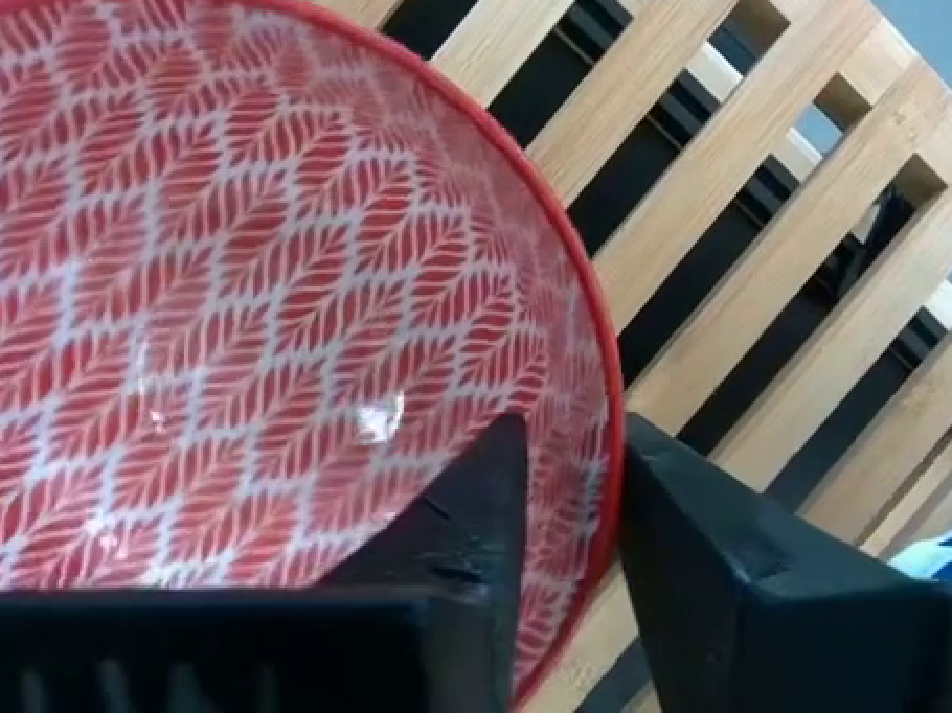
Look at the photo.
How far would the fingers have to move in a straight line to touch the shelf slats located at 835,235? I need it in cm. Number only.
8.9
